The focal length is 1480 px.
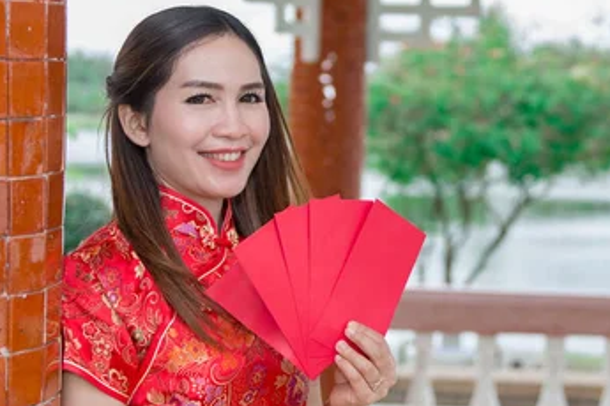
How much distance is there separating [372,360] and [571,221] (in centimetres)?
1108

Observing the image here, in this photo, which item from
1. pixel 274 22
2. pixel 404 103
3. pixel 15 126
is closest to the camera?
pixel 15 126

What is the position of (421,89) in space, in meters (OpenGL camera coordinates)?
(0.85, 0.83, -10.77)

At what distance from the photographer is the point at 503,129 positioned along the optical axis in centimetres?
1065

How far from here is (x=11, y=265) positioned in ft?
4.59

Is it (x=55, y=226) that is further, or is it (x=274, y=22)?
(x=274, y=22)

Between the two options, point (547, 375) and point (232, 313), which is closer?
point (232, 313)

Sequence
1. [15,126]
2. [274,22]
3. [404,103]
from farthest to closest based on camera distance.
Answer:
[404,103] > [274,22] > [15,126]

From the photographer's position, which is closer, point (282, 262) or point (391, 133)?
point (282, 262)

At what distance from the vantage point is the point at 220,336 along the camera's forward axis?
5.36 ft

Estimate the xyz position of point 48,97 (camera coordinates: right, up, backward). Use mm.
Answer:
(-246, 101, -1440)

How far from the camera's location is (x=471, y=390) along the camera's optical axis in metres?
8.04

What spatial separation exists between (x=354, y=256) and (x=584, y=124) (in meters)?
9.41

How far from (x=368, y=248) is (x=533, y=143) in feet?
30.0

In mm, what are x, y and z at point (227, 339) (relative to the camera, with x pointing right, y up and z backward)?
(-86, -151, -1637)

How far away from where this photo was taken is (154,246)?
5.36 feet

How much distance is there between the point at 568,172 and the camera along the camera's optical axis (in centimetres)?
1133

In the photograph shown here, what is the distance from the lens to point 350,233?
1.55 m

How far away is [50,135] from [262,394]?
1.35 feet

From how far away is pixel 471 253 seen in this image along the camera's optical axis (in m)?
12.1

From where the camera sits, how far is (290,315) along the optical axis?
1.53 meters

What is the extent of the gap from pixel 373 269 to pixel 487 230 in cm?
1035

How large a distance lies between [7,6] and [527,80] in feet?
30.8
